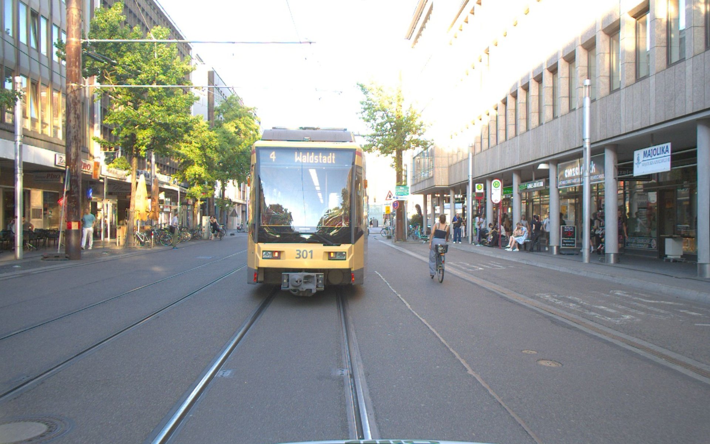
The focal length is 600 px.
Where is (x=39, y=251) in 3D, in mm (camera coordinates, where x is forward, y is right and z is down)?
(25441, -13682, 1324)

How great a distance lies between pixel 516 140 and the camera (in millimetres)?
29222

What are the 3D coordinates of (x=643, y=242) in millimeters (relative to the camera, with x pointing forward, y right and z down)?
(24126, 11425, 946)

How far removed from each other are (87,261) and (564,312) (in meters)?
16.7

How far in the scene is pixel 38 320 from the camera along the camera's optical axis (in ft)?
31.2

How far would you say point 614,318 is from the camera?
32.7 ft

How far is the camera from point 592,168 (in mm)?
20137

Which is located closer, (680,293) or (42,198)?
(680,293)

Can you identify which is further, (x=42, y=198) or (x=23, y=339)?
(x=42, y=198)

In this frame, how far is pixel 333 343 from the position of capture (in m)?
7.52

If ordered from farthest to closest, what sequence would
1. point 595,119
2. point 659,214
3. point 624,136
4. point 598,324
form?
point 659,214 → point 595,119 → point 624,136 → point 598,324

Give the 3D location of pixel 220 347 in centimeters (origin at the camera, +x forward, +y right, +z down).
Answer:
(728, -171, 150)

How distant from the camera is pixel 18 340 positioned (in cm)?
795

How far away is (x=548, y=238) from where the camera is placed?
28.7 m

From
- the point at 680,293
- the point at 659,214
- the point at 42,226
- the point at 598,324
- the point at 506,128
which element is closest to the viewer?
the point at 598,324

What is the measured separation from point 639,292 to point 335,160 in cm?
719

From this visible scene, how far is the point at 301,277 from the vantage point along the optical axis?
10.3 metres

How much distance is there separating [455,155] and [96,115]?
2419 cm

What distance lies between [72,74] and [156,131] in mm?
7252

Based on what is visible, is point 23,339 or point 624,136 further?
point 624,136

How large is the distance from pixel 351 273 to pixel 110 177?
2200 centimetres

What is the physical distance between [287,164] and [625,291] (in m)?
7.86

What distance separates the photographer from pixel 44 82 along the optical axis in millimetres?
28451
